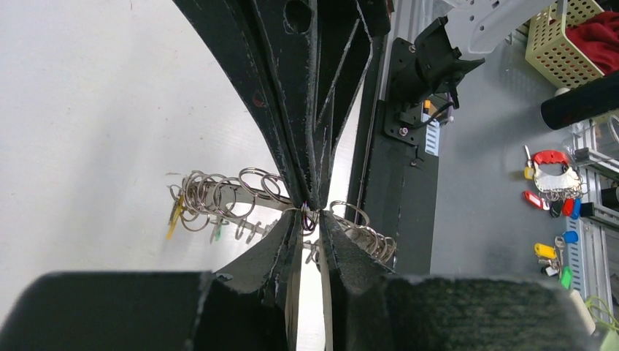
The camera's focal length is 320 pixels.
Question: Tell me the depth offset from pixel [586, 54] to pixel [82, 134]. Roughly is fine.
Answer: -32 cm

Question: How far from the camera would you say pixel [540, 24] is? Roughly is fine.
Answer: 70 cm

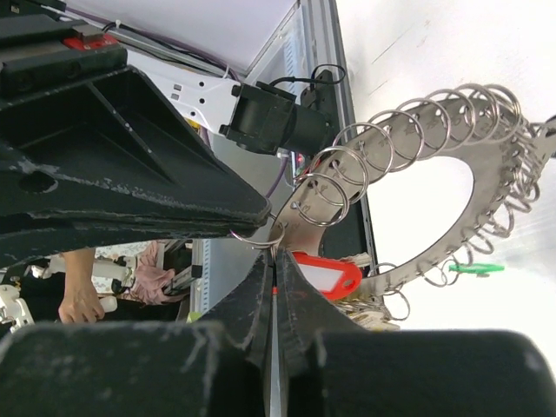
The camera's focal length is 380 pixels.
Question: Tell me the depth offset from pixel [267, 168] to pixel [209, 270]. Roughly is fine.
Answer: 16 cm

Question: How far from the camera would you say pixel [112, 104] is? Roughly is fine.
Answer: 15 cm

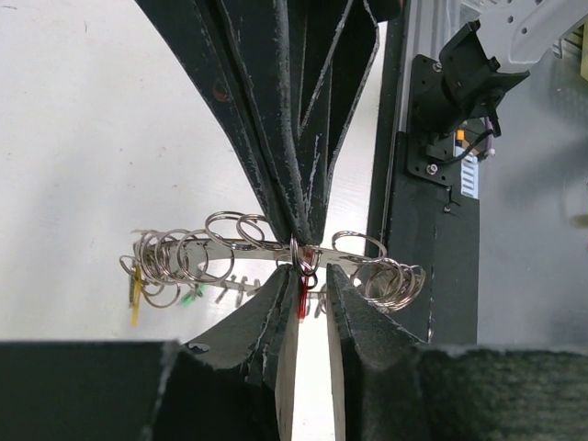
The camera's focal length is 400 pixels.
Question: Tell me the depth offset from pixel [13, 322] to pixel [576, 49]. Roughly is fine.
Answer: 37 cm

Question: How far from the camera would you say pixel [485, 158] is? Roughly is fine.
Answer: 55 cm

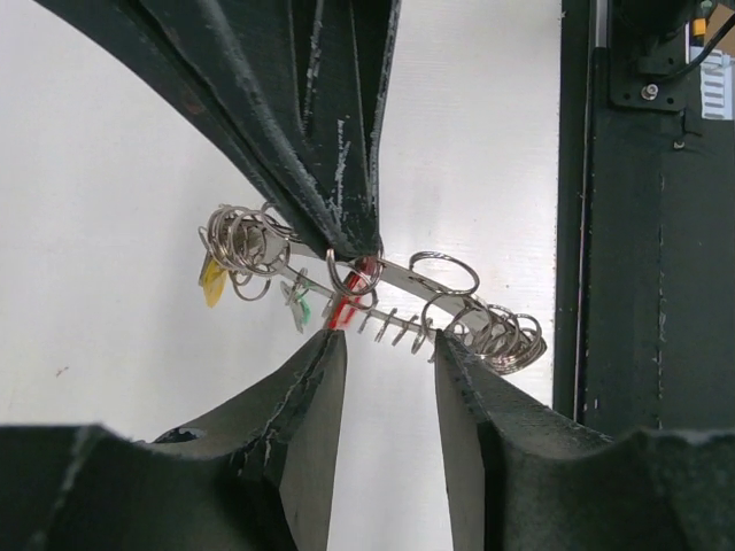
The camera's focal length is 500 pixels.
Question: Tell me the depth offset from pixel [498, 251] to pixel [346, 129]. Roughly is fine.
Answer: -29 cm

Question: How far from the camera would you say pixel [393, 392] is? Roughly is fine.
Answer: 41 cm

